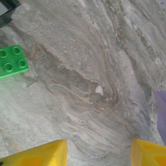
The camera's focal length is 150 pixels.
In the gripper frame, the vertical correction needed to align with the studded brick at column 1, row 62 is 2.9 cm up.
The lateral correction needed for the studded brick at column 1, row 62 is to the left.
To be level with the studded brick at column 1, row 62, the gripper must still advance 9.4 cm.
